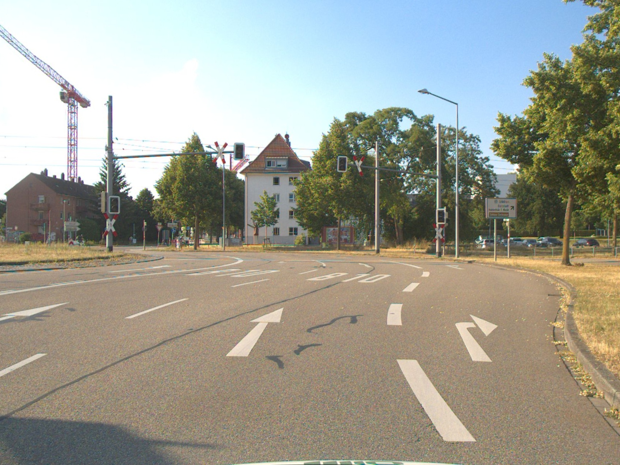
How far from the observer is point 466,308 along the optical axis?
12.7 meters

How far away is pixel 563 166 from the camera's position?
28.8 metres

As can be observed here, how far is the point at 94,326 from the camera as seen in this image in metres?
9.95

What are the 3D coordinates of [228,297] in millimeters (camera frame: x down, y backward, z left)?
(1410, -14303, 1861)

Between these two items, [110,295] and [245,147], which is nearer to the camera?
[110,295]

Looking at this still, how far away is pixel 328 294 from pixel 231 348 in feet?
23.4

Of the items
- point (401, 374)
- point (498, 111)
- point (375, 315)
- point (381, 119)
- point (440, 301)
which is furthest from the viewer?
point (381, 119)

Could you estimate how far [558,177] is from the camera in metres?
29.9

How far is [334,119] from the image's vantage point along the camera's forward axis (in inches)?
2222

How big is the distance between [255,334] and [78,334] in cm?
254

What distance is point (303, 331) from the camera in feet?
31.9

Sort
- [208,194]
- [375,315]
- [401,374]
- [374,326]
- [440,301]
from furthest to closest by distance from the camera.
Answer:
[208,194] → [440,301] → [375,315] → [374,326] → [401,374]

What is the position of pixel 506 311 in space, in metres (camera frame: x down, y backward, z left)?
(1.50, -12.36, -3.90)

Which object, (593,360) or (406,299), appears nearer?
(593,360)

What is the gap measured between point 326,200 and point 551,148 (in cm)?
3320

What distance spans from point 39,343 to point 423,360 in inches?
201

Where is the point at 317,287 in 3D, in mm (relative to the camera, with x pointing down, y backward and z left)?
(1454, -17312, -209)

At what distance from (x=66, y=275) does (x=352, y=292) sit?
996 cm

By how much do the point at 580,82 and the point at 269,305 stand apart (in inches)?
477

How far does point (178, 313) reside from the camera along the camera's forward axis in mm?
11477

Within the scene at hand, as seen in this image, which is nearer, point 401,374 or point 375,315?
point 401,374

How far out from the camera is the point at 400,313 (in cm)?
1181

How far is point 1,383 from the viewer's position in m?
6.37
